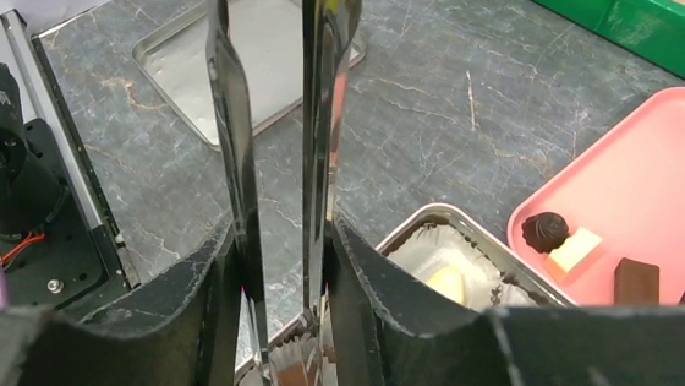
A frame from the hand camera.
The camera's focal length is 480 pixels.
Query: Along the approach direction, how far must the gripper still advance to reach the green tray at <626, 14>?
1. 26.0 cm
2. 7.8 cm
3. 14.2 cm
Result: 1.
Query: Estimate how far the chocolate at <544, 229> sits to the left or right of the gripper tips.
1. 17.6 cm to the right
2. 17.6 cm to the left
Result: 1.
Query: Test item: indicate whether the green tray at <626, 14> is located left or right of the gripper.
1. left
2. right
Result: 2.
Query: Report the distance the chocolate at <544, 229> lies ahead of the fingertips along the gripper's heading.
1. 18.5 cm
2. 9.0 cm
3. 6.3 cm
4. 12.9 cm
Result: 2.
